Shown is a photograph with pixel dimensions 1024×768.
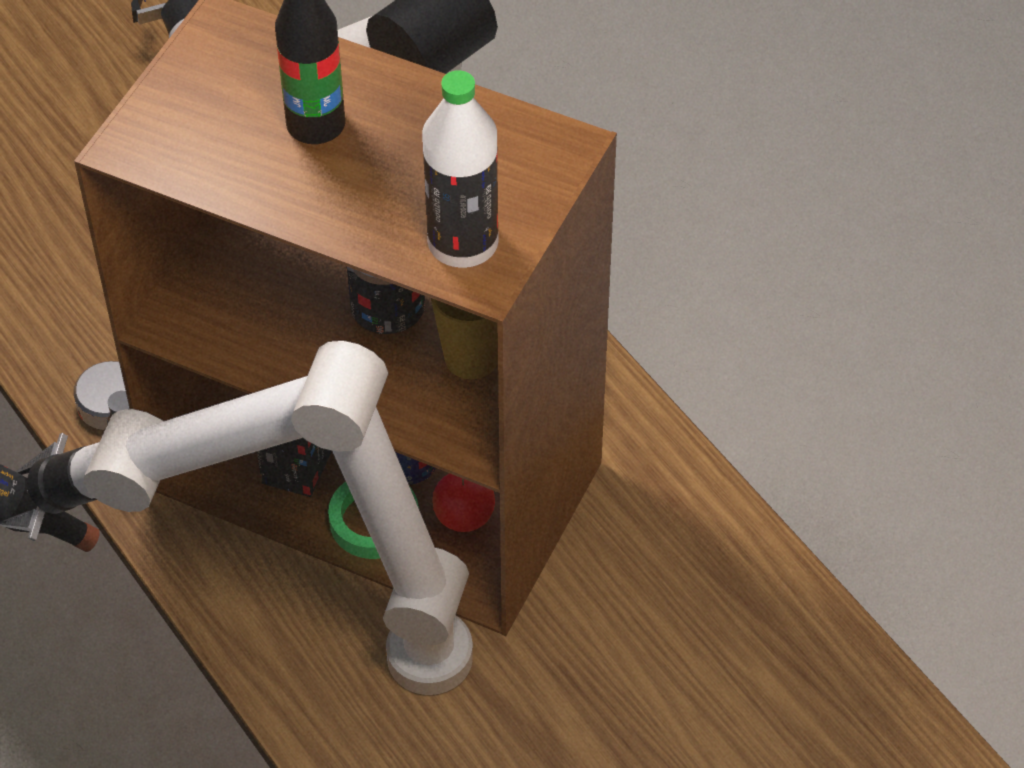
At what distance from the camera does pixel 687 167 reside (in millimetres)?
4285

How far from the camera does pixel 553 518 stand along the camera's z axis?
9.072ft

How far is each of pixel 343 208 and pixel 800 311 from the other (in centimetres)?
184.4

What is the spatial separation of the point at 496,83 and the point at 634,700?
1.934m

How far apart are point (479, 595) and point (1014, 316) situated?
1616 mm

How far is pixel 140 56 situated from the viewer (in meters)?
3.298

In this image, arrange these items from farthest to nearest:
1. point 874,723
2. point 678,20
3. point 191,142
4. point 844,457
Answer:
point 678,20 > point 844,457 > point 874,723 > point 191,142

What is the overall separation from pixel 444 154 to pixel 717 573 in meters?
0.798

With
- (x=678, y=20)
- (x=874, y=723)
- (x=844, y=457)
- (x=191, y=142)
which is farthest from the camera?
(x=678, y=20)

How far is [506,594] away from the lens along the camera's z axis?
2.684 metres

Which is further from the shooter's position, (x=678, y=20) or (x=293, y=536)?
(x=678, y=20)

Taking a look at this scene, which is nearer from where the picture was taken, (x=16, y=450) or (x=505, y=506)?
(x=505, y=506)

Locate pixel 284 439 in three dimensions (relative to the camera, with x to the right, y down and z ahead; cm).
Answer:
(-22.6, 5.5, 240.0)

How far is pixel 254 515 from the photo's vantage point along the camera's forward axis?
112.08 inches

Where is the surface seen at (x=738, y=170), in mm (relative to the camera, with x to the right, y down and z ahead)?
(401, -378, 4280)

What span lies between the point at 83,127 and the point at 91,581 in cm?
86.1

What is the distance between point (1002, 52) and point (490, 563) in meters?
2.057

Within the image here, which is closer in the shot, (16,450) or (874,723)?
(874,723)

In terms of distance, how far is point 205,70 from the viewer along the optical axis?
2.479m

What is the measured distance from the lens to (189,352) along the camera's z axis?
2.627 metres

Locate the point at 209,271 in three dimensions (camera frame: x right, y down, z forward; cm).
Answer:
(-33.7, -12.5, 269.4)

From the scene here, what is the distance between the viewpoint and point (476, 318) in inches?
102.89

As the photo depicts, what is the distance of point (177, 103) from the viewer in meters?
2.452
